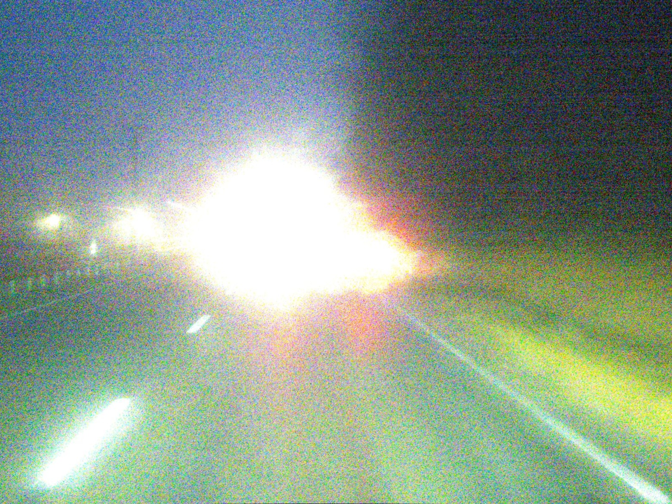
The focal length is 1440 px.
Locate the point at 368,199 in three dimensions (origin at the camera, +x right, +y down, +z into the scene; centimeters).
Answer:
(68, -107, 2966)

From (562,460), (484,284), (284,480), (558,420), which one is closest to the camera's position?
(284,480)

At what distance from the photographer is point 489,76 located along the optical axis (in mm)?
45402

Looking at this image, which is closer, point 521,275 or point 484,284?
point 521,275

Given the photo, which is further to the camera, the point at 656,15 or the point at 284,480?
the point at 656,15

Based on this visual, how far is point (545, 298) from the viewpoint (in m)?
24.3

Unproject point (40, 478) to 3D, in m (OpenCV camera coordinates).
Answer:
(-1.76, 1.35, 8.59)

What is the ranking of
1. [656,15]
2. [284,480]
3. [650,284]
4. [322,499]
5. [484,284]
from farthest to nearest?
[484,284], [656,15], [650,284], [284,480], [322,499]

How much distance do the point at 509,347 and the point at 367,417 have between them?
6041 mm

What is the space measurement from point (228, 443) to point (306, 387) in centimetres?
337

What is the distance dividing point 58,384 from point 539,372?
475 centimetres

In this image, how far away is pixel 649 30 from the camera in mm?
29994

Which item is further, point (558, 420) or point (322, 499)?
point (558, 420)

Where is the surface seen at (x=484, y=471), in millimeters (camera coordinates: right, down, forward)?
(937, 1373, 9066)

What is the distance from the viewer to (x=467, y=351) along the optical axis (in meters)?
18.2

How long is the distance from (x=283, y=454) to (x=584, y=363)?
4293mm

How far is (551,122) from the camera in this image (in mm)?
41799

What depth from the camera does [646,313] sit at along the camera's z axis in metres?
18.8

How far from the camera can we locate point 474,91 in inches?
1804

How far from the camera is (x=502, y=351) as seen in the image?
17.4 meters

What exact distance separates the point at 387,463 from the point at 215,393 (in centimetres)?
417

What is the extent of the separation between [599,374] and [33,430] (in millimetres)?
4841

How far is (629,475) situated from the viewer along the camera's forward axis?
918 centimetres
